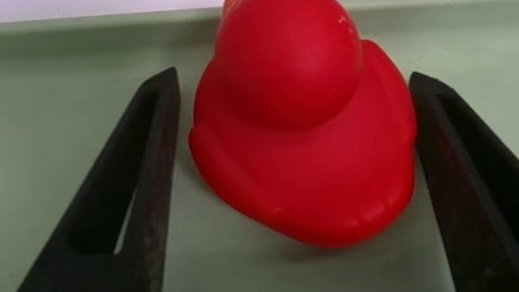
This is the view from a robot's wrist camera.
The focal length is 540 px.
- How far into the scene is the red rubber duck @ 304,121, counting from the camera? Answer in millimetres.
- 99 millimetres
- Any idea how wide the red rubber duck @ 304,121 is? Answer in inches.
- 1.9 inches
